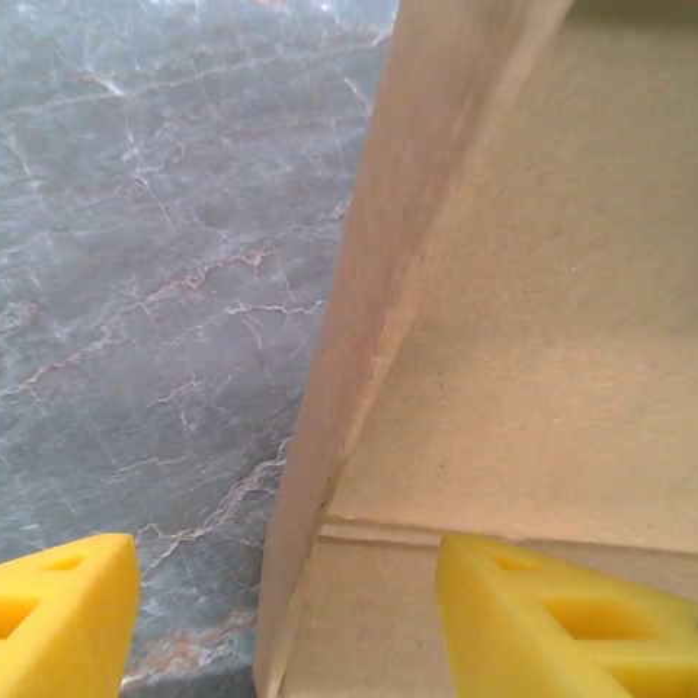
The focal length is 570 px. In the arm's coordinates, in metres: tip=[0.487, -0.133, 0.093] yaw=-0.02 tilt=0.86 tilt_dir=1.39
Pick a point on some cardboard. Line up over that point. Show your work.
Cardboard: pixel (530, 374)
Spot straight below the gripper: (240, 572)
Error right in the picture ≈ 0.058 m
Error up in the picture ≈ 0.041 m
Picture right, in the arm's axes = (cos(yaw), sin(yaw)) = (cos(-0.02), sin(-0.02)) = (1.000, -0.020)
Picture up, in the arm's axes = (-sin(yaw), cos(yaw)) = (0.020, 1.000)
Move = error right × picture right + error up × picture up = 0.058 × (1.000, -0.020) + 0.041 × (0.020, 1.000) = (0.059, 0.040) m
New position = tip + move = (0.487, -0.133) + (0.059, 0.040) = (0.546, -0.093) m
Distance to move = √(0.059² + 0.040²) = 0.071 m
Lined up already (within 0.02 m)? 0.071 ≥ 0.02, so no
